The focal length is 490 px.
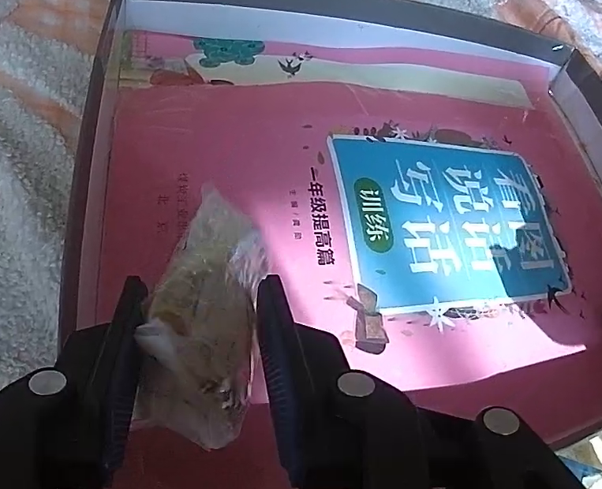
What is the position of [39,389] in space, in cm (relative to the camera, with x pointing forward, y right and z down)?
(6.7, -4.0, 2.5)

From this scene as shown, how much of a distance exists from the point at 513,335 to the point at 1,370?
0.198 metres

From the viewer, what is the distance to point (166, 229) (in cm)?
17.3

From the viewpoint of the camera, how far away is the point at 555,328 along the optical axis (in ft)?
0.672

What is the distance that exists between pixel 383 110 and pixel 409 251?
0.081 m

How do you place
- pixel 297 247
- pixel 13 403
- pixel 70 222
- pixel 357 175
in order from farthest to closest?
pixel 357 175, pixel 297 247, pixel 70 222, pixel 13 403

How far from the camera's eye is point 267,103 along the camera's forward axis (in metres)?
0.218

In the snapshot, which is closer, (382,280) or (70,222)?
(70,222)

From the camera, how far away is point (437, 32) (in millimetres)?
262

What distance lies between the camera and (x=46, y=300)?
0.149 meters

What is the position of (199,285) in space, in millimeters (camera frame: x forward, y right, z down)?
(110, -23, 10)

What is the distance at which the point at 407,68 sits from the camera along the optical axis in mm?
263

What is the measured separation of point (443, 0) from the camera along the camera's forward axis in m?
0.329

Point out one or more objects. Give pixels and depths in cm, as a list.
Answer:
- shallow grey tray [84,147]: 14.3 cm
- pink book [242,147]: 20.1 cm

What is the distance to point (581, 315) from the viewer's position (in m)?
0.213

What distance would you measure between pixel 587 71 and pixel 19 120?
34.5 cm

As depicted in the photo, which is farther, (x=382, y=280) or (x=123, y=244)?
(x=382, y=280)

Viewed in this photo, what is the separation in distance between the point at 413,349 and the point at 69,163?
0.152 meters
